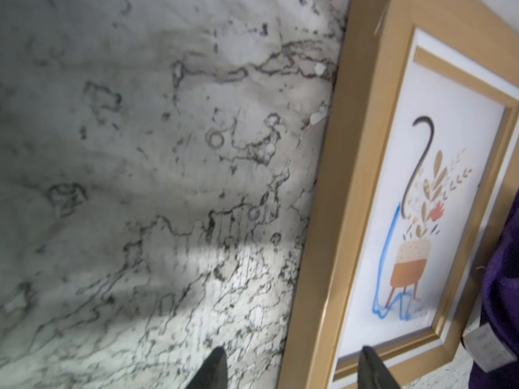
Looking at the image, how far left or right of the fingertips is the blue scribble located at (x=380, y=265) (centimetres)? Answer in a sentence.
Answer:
In the left-right direction, the blue scribble located at (x=380, y=265) is displaced from the claw by 5.0cm right.
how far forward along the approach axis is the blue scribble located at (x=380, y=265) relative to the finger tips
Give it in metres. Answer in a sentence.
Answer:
Counting only the direction the gripper points, the blue scribble located at (x=380, y=265) is ahead of the jaw tips by 0.048m.
